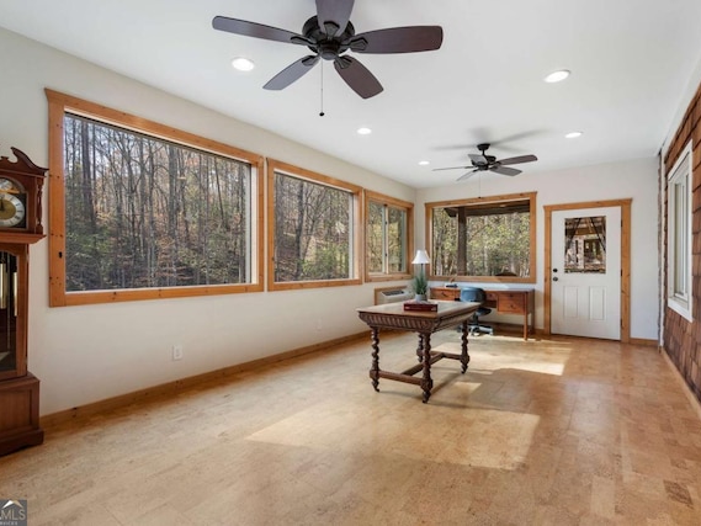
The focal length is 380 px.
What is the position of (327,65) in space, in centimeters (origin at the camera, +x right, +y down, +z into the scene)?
(-17, -145, 283)

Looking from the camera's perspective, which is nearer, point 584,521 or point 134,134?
point 584,521

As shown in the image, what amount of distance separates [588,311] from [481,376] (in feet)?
9.86

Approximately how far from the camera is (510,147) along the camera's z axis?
4.82m

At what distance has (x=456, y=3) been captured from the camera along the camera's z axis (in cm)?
221

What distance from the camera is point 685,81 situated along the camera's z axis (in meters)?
3.15

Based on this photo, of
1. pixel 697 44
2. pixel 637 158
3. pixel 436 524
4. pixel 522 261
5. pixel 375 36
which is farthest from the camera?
pixel 522 261

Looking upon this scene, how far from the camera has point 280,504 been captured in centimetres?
178

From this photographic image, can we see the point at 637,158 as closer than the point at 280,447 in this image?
No

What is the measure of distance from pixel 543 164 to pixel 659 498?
189 inches

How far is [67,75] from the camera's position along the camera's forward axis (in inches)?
107

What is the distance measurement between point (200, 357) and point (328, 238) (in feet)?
8.10

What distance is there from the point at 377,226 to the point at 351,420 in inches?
163

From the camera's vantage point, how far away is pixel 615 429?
104 inches

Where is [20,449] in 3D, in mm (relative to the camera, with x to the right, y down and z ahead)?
(-1964, 1106, 2244)

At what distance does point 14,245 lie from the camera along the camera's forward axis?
7.49 feet

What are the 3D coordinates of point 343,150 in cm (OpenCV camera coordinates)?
(-10, -148, 507)

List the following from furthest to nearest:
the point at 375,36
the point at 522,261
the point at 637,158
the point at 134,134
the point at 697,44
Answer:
the point at 522,261
the point at 637,158
the point at 134,134
the point at 697,44
the point at 375,36

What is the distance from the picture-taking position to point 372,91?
2.64 m

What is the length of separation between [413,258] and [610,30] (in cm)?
494

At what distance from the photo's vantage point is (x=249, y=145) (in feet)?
13.4

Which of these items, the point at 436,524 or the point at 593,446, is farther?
the point at 593,446

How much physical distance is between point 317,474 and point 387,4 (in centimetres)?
265
